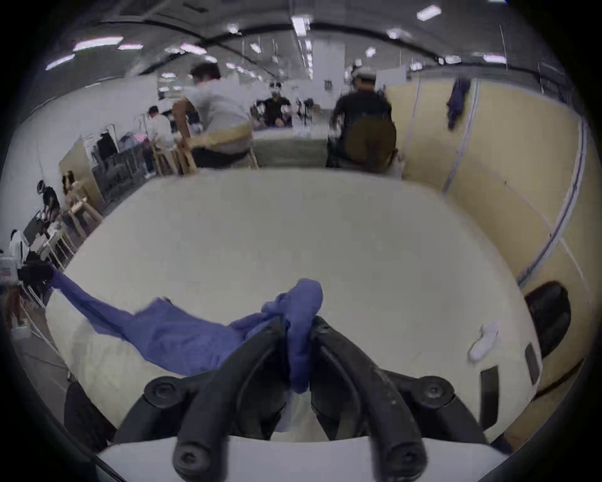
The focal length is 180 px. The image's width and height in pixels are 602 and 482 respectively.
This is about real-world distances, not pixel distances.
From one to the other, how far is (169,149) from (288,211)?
124.28 inches

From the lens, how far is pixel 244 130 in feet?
3.212

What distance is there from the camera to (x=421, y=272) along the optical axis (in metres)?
0.400

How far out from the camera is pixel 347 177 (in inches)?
32.81

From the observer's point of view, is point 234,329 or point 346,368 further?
point 234,329

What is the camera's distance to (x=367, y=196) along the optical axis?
0.686 meters

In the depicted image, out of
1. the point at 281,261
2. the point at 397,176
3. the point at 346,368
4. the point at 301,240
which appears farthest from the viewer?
the point at 397,176

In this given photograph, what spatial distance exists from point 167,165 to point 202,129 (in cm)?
280.5

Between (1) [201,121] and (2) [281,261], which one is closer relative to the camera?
(2) [281,261]

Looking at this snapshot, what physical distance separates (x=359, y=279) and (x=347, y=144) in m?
1.105

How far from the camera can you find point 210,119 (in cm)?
85.7

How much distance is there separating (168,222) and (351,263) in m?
0.643

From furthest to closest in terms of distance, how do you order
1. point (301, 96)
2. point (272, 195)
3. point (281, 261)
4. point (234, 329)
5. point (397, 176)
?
point (301, 96)
point (397, 176)
point (272, 195)
point (281, 261)
point (234, 329)

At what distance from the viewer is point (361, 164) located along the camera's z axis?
1.247 metres

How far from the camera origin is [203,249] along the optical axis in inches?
17.65

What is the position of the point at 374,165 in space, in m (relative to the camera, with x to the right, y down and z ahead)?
(0.565, -0.587, 1.216)

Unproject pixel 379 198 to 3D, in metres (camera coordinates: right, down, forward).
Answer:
(0.325, -0.181, 0.684)

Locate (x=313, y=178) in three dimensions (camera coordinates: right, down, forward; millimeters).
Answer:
(55, -294, 799)

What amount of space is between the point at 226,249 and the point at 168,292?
192 millimetres

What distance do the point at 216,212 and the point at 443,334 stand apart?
2.475 feet

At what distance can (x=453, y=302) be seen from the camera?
1.064 feet

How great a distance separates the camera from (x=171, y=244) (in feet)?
1.506

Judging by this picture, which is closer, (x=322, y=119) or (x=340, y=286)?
(x=340, y=286)
